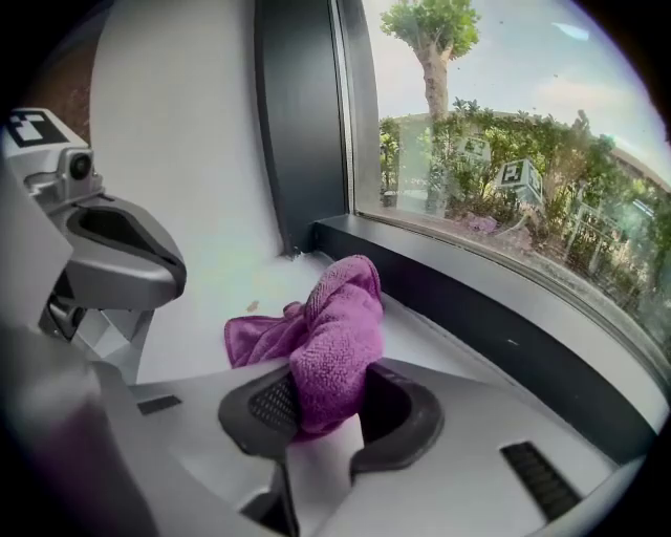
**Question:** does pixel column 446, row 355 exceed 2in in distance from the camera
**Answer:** Yes

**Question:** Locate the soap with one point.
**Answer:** I don't see the soap anywhere in the frame.

